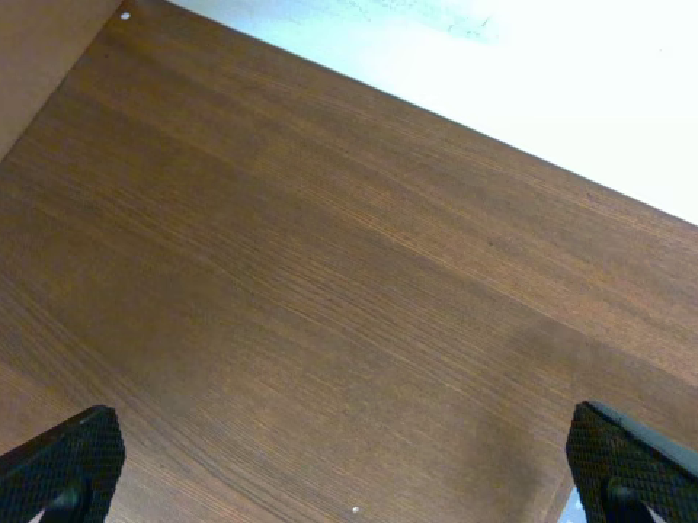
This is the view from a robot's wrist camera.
Give me the direct distance from point (x=231, y=21) to point (x=383, y=198). Give it in inches. Answer in a sentence. -> The actual distance between point (x=231, y=21) and point (x=383, y=198) is close to 10.9 in.
I want to know how far point (x=141, y=170) is from the camera. Give it in inches. Answer in a sentence. -> From the lens, point (x=141, y=170) is about 19.5 in away.
What is the true 3D distance from point (x=146, y=281) to point (x=400, y=223) in inches? Answer in a sentence. -> As the crow flies, point (x=146, y=281) to point (x=400, y=223) is 10.1 in.
What is the distance between the camera and point (x=400, y=223) in inches? Answer in a sentence. -> Point (x=400, y=223) is at a depth of 18.5 in.
